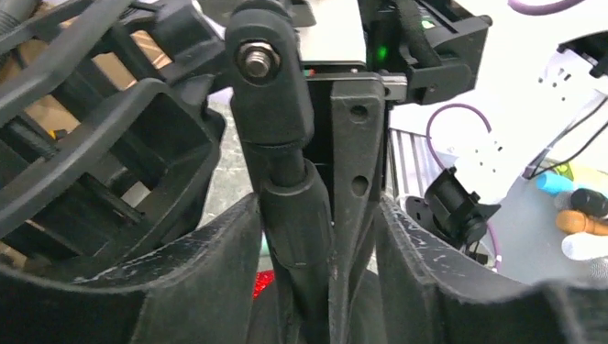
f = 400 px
Prompt: Please give distance of pixel column 491, row 239 from pixel column 586, row 71.
[A] 240.8 centimeters [B] 66.2 centimeters [C] 126.2 centimeters [D] 34.7 centimeters
Response: D

Prompt: Estimate the distance from the camera to pixel column 448, row 104.
[A] 156.3 centimeters [B] 75.1 centimeters
Response: B

Prompt: I need to know which of pixel column 586, row 71 and pixel column 495, row 137 is farther from the camera.
[A] pixel column 495, row 137 [B] pixel column 586, row 71
Response: A

Prompt: Assess if pixel column 491, row 239 is at a larger distance from the camera than pixel column 246, row 117.
[A] Yes [B] No
Response: A

Prompt: Give me the range from the camera to pixel column 343, row 5.
[A] 7.7 centimeters [B] 11.3 centimeters [C] 16.5 centimeters
Response: C

Prompt: From the camera, how far is pixel column 352, row 107?
[A] 16.6 centimeters [B] 79.8 centimeters [C] 36.4 centimeters
Response: A

Prompt: Can you measure pixel column 495, row 137 to pixel column 343, row 5?
[A] 5.1 centimeters [B] 18.9 centimeters [C] 9.8 centimeters [D] 36.3 centimeters
Response: D

